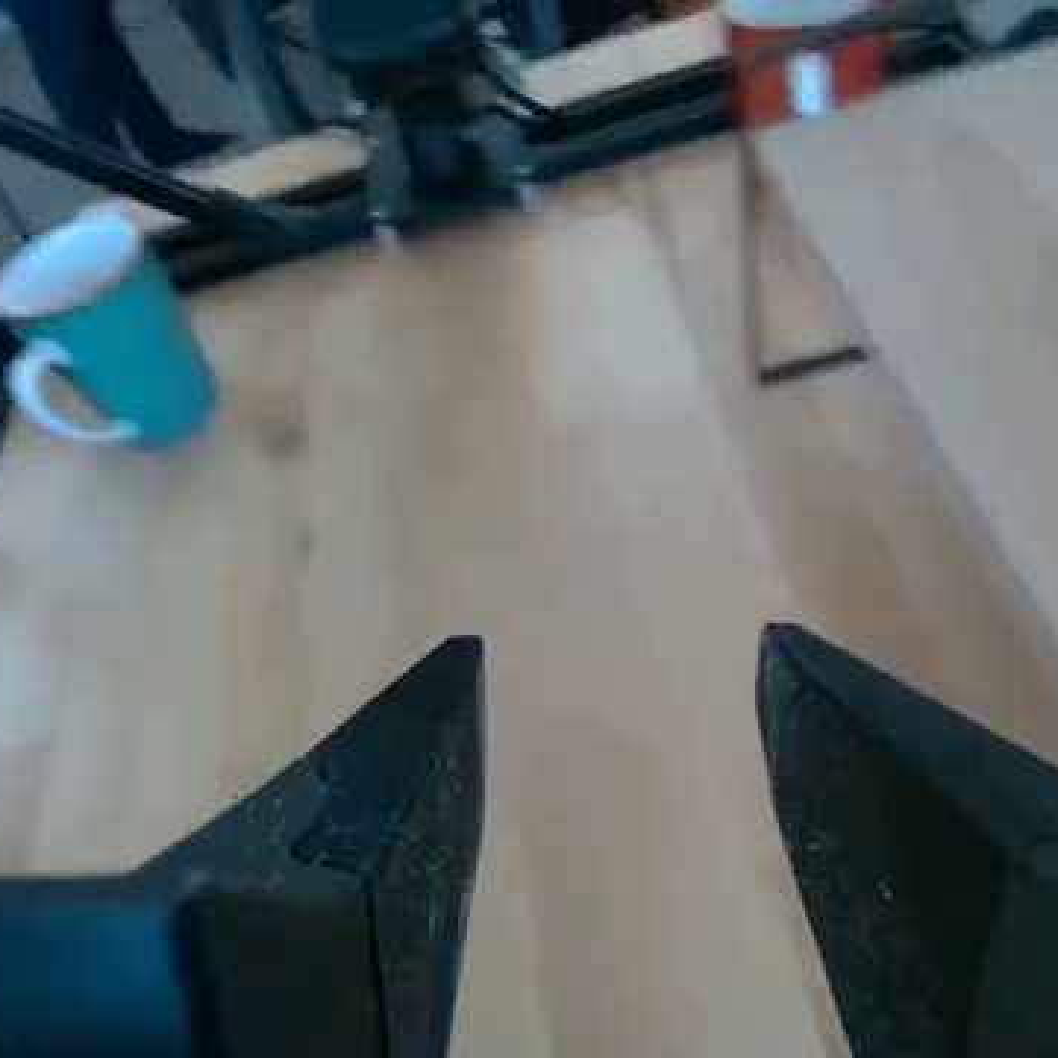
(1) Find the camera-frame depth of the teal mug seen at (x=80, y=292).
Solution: It's 53.0 cm away.
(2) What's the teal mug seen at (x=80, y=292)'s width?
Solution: Close to 10.9 cm.
